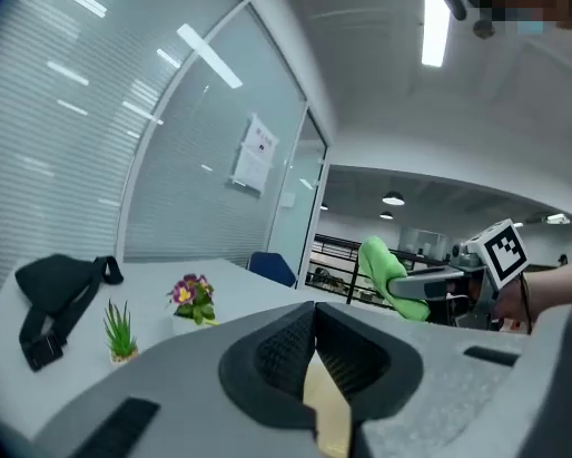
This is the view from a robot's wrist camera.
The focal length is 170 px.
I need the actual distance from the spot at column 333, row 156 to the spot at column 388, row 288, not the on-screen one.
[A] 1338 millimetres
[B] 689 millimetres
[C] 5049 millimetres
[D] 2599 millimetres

D

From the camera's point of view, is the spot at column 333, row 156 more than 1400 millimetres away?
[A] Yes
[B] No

A

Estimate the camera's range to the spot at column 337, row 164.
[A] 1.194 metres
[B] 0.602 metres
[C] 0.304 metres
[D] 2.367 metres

D

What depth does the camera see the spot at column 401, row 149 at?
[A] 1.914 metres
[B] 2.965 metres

A

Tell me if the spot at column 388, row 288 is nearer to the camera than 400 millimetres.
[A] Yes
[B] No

A

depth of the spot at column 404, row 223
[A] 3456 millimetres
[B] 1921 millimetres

A

